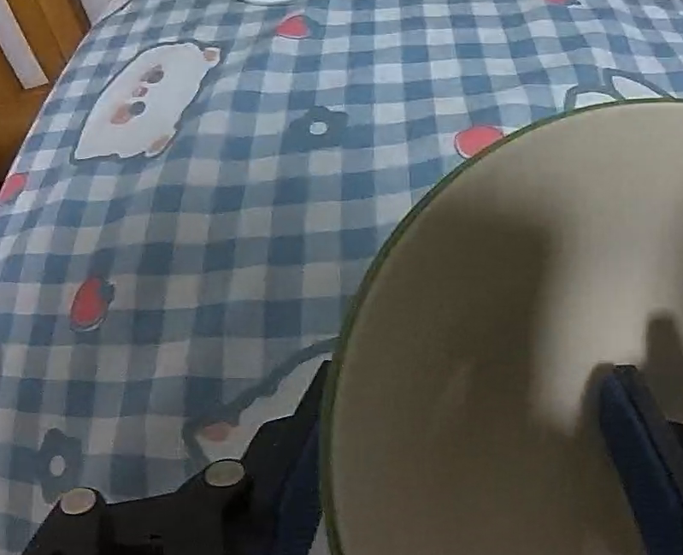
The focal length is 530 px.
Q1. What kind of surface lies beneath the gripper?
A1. A blue and white checked cloth.

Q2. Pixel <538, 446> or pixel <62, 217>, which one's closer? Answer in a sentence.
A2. Pixel <538, 446> is closer to the camera.

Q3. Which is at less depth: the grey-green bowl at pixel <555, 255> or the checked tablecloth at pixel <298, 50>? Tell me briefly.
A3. the grey-green bowl

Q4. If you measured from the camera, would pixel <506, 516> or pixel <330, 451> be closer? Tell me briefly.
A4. pixel <330, 451>

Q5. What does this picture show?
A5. A robot gripper holds a pale bowl-like dish by its edge over a checked cloth printed with cartoon animals, strawberries and flowers.

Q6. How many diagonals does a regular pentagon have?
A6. A regular pentagon has five diagonals.

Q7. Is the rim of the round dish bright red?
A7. No, it's green.

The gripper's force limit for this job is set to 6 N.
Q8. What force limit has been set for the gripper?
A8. The gripper's force limit is set to 6 N.

